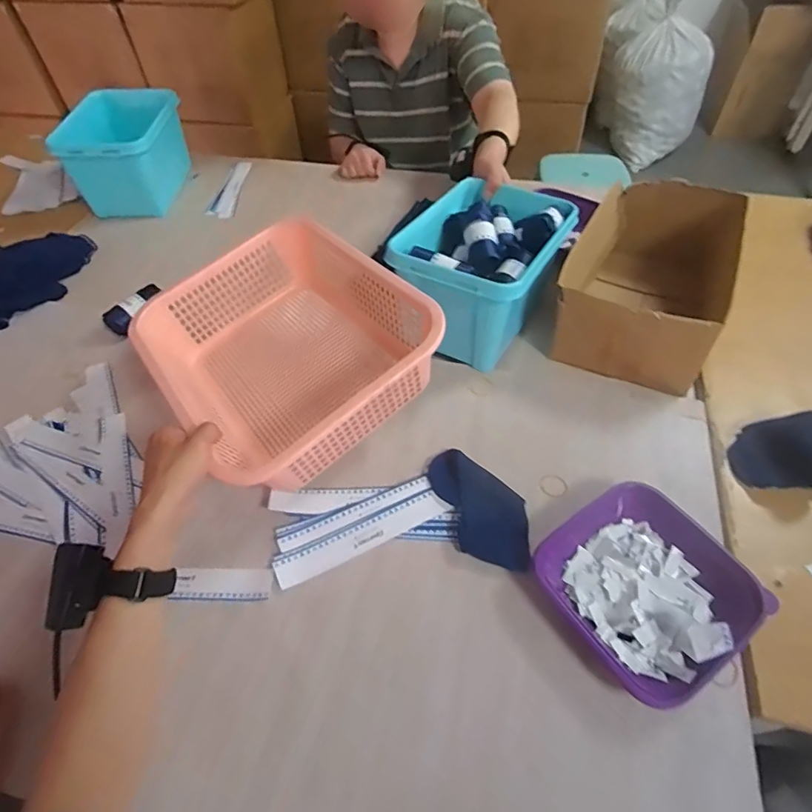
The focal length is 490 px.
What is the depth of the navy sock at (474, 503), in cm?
58.6
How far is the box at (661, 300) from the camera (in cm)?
76.6
